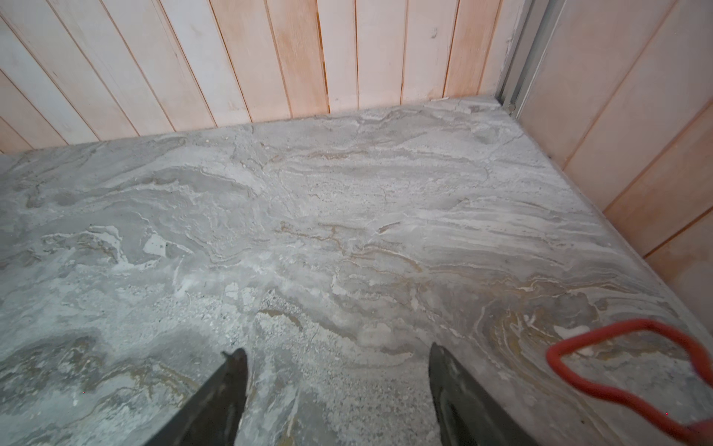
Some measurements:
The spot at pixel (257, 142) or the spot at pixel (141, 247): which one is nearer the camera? spot at pixel (141, 247)
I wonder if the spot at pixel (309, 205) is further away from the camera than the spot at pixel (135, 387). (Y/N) Y
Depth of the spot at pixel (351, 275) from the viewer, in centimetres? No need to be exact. 21
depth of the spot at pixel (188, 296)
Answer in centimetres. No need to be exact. 22
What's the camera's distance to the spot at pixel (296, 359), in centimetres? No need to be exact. 18
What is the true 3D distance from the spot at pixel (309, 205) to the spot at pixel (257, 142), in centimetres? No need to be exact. 15
